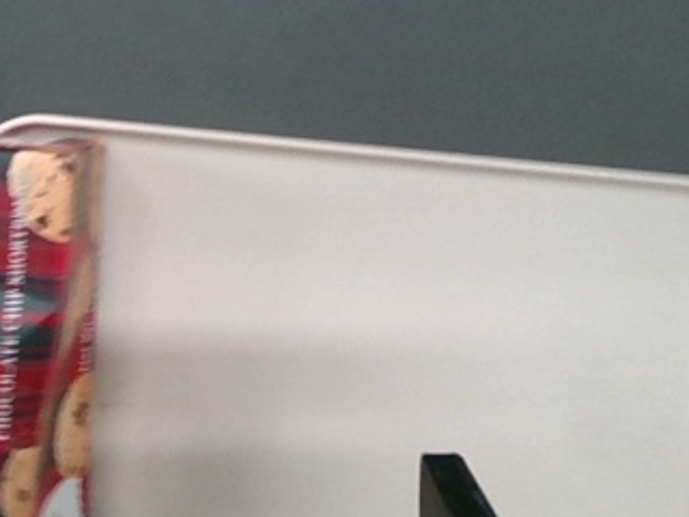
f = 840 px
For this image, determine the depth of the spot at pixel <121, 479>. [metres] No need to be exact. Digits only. 0.36
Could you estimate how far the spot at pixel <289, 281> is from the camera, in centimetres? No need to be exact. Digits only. 37
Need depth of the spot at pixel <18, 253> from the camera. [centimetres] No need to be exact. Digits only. 24
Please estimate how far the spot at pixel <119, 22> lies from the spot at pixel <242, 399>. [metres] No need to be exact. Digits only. 0.17
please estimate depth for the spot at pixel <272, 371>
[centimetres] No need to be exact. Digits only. 37
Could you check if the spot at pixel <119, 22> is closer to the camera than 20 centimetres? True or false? false
